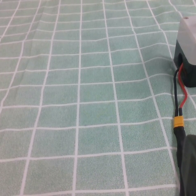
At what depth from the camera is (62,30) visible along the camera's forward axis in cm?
48.7

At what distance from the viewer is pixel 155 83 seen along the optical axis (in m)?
0.330

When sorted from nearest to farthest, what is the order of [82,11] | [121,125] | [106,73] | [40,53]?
[121,125] < [106,73] < [40,53] < [82,11]

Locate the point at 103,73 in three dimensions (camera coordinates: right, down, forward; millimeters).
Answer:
(8, -37, 367)

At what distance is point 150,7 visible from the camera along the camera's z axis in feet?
1.678

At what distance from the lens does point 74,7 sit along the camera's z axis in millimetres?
559

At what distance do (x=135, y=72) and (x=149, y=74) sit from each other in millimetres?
21

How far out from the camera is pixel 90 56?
1.337 feet

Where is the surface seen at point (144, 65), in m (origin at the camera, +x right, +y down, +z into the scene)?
(0.069, -0.047, 0.364)

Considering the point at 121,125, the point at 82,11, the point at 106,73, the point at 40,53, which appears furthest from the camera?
the point at 82,11

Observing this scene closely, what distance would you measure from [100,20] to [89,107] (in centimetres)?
24.8

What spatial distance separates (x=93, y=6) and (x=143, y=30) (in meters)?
0.159

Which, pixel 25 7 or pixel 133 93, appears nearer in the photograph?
pixel 133 93

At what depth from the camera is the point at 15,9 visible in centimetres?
59.7

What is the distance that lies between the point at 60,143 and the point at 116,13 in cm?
33.3

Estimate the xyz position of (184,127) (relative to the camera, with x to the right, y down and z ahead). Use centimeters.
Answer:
(9.4, 3.3, 26.6)

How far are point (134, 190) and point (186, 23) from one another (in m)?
0.214

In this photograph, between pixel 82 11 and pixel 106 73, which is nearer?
pixel 106 73

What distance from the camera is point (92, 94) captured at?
335mm

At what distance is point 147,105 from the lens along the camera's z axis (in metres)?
0.301

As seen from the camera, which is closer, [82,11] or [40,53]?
[40,53]

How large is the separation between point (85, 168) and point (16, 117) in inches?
4.98

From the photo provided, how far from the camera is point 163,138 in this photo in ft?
0.851
